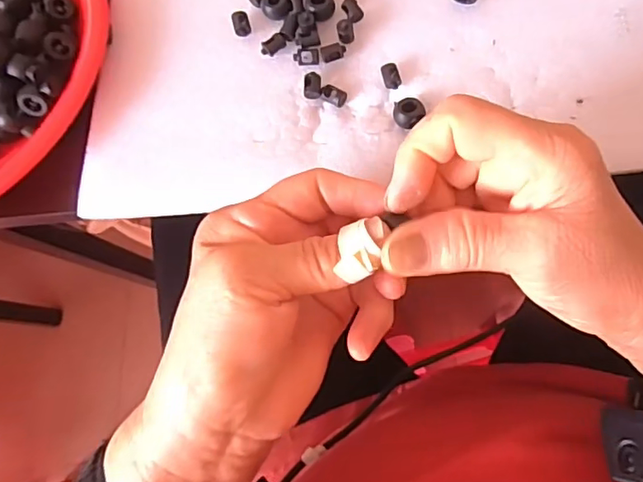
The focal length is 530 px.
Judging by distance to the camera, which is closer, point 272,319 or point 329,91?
point 272,319

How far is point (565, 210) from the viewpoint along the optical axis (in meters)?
0.186

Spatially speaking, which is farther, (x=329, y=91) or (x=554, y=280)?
(x=329, y=91)

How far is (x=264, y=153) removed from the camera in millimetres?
300

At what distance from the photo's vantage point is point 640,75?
0.276 metres

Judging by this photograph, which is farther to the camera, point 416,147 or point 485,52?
point 485,52

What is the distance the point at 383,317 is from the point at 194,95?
0.171 meters

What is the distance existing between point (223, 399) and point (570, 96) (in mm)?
233

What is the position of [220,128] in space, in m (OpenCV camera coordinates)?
(-0.055, -0.065, 0.306)

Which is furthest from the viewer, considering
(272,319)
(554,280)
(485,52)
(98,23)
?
(98,23)

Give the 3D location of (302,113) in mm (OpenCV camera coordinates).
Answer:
(-10, -75, 305)

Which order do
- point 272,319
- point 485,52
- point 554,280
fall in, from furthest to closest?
point 485,52 > point 272,319 > point 554,280

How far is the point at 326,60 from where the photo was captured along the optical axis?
12.02 inches

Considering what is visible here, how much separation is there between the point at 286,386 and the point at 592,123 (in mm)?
209

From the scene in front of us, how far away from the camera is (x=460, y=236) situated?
20.1 cm

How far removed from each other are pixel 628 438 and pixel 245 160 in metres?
0.225

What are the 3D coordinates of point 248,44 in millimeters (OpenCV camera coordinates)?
(-43, -119, 317)

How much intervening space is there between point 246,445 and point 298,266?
0.247ft

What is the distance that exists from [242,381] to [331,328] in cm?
5.3

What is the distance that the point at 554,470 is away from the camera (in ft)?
0.813

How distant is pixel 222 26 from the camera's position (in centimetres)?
32.2

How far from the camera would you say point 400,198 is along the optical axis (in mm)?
213

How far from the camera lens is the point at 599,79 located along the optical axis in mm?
279
